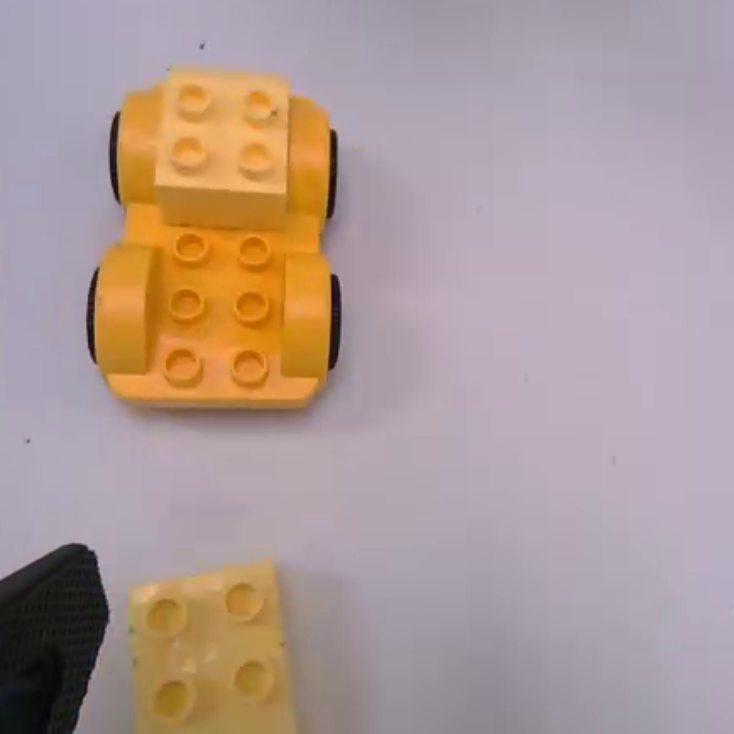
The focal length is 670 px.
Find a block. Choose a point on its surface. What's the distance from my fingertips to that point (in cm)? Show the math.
Where the fingertips would meet: pixel (419, 579), depth ≈ 9.5 cm
Block: pixel (215, 650), depth ≈ 14.2 cm
Ahead = object depth - fingertip depth = 14.2 - 9.5 = 4.7 cm
Right of the fingertips ≈ -4.4 cm
Down from the fingertips ≈ 3.3 cm
Distance = sqrt(ahead^2 + right^2 + down^2) = sqrt(4.7^2 + (-4.4)^2 + 3.3^2) = 7.2 cm
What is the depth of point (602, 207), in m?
0.234
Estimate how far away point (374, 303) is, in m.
0.202
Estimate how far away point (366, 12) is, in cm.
24.4
